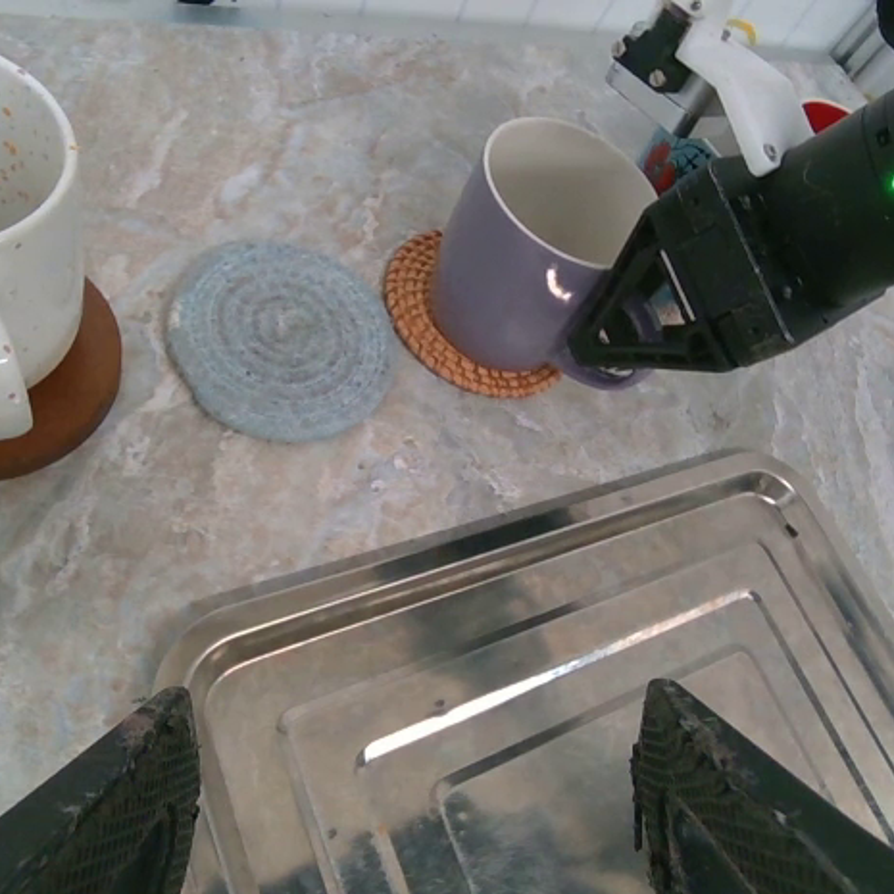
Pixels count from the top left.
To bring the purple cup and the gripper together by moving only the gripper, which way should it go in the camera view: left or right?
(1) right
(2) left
(1) right
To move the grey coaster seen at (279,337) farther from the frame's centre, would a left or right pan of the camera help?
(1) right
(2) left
(1) right
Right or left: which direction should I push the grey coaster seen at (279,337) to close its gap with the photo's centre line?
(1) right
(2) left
(1) right
